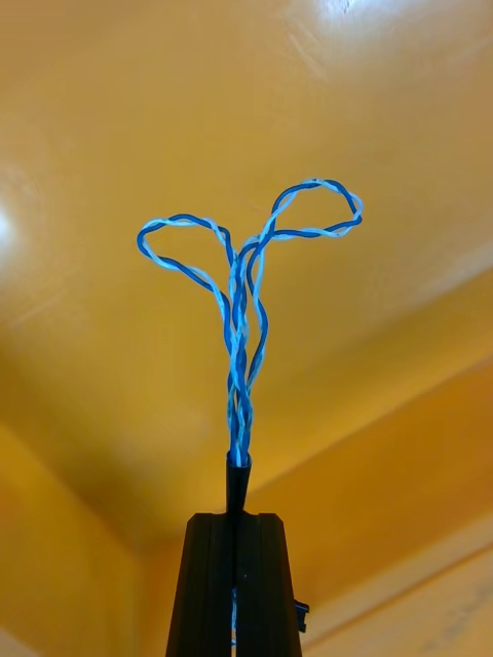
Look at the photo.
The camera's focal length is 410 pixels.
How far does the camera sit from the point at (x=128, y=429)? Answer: About 18.1 cm from the camera.
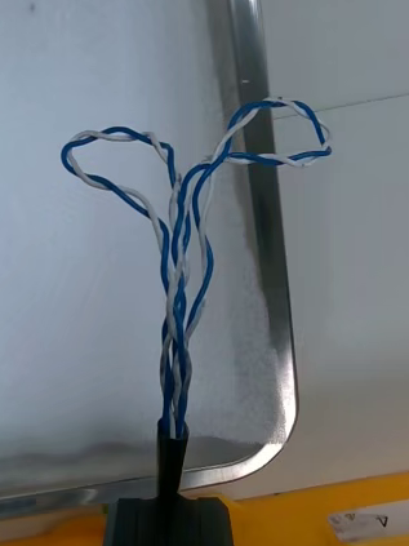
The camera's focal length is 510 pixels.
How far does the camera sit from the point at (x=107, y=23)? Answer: About 21.2 cm from the camera.
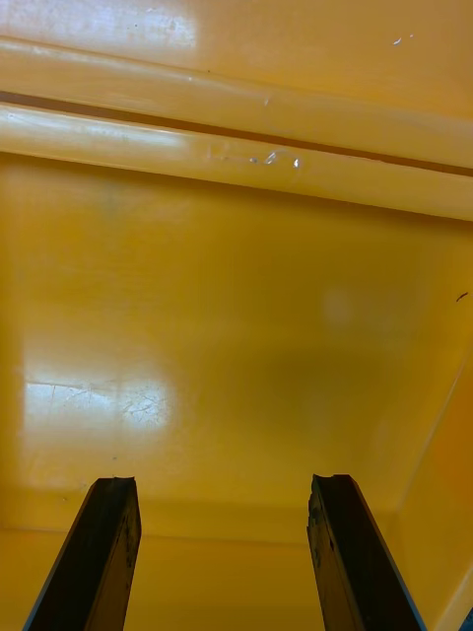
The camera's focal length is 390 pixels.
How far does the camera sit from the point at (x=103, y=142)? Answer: About 12.8 cm from the camera.
